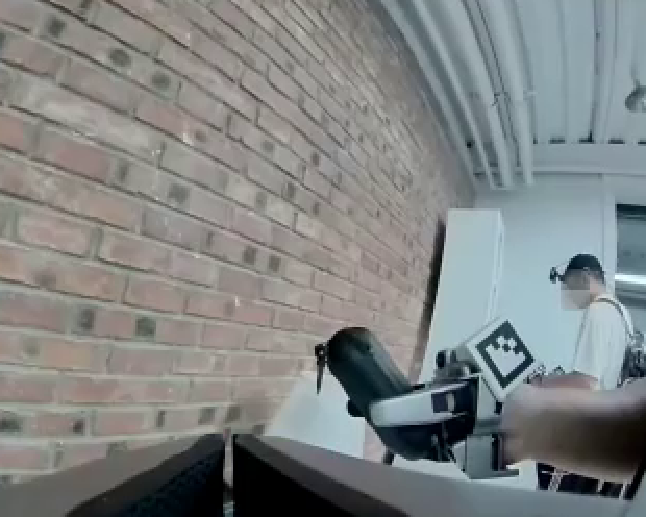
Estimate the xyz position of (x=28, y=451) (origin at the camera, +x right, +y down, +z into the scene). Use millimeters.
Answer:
(-424, 301, 284)

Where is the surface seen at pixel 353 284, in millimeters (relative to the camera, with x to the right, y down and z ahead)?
(99, 84, 1042)

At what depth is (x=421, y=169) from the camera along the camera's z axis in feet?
5.097

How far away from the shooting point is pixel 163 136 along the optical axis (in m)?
0.468

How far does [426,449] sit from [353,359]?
0.132m

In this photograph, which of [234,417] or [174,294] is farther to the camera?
[234,417]

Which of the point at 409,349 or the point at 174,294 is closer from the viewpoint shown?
the point at 174,294

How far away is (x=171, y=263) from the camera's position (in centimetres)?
49.7

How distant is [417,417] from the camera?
0.966 ft

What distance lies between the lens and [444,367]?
36.6 cm

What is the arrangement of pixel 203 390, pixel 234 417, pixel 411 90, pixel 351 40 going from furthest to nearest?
pixel 411 90
pixel 351 40
pixel 234 417
pixel 203 390

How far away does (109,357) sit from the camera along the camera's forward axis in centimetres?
40.4

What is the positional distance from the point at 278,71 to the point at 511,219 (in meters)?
2.520

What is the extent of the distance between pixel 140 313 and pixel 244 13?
0.689 m

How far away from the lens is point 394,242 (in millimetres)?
1302

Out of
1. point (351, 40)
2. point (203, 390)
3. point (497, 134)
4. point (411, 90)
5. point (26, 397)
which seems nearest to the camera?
point (26, 397)

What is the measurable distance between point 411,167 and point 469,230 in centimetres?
49.7

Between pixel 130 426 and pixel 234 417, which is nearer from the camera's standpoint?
pixel 130 426

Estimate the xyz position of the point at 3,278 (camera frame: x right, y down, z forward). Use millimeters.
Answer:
(-410, 21, 270)

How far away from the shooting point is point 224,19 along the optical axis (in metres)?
0.557

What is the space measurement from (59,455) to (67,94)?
0.579 m

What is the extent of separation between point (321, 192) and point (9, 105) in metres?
0.722

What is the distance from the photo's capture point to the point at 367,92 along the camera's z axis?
1.077 m
